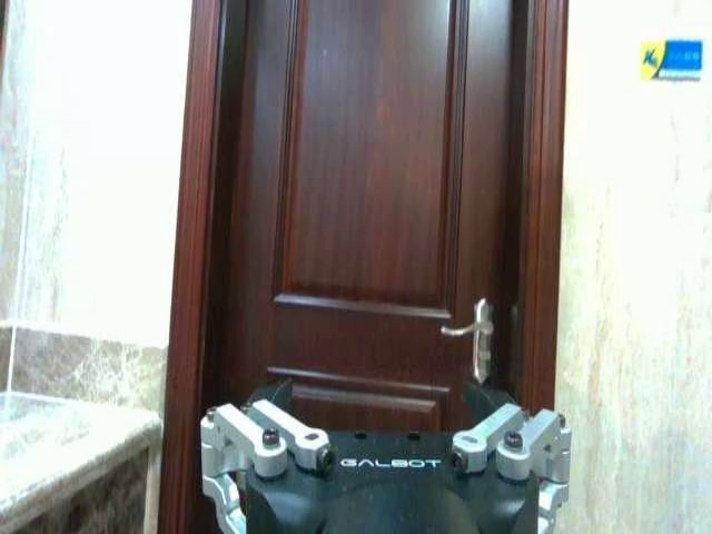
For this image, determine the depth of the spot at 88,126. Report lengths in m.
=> Around 0.855 m.
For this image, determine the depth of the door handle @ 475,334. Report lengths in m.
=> I'd say 0.859 m.
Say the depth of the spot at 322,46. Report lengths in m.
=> 0.931 m from the camera.
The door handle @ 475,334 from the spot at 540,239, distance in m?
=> Roughly 0.219 m.
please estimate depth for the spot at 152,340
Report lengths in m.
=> That's 0.804 m.
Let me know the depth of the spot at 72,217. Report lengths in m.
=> The camera is 0.843 m from the spot at 72,217.
